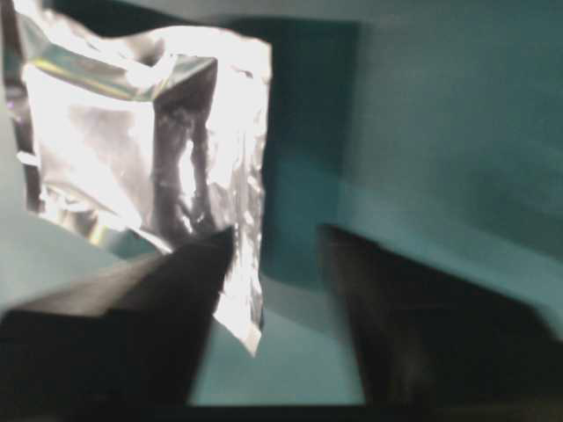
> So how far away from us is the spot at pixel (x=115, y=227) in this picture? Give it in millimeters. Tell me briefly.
The distance from the camera to the spot at pixel (x=115, y=227) is 292 millimeters.
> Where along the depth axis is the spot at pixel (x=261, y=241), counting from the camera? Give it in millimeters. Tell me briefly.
The spot at pixel (x=261, y=241) appears at a camera distance of 229 millimeters.
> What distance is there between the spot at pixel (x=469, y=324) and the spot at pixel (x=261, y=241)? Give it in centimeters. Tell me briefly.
The spot at pixel (x=469, y=324) and the spot at pixel (x=261, y=241) are 13.5 centimeters apart.
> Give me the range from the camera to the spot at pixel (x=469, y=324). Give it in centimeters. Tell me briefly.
Seen from the camera, the spot at pixel (x=469, y=324) lies at a depth of 10.0 centimeters.
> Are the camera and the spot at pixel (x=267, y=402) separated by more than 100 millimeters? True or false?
true
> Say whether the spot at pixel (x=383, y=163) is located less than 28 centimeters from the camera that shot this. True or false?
true
